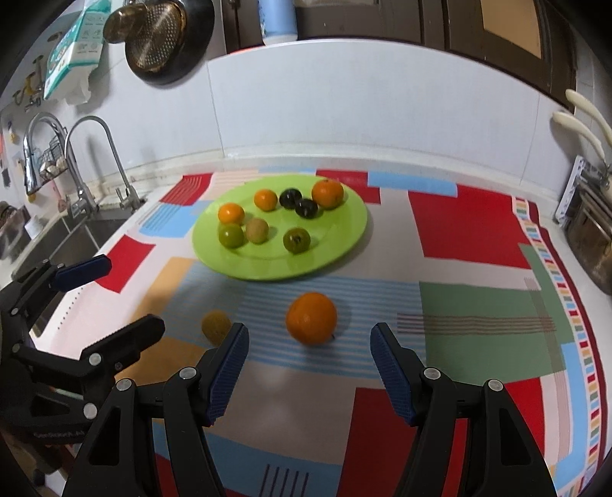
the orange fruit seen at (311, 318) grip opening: 38 mm
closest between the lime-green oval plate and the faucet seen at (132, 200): the lime-green oval plate
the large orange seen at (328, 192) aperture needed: 40 mm
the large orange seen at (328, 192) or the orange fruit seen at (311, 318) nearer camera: the orange fruit
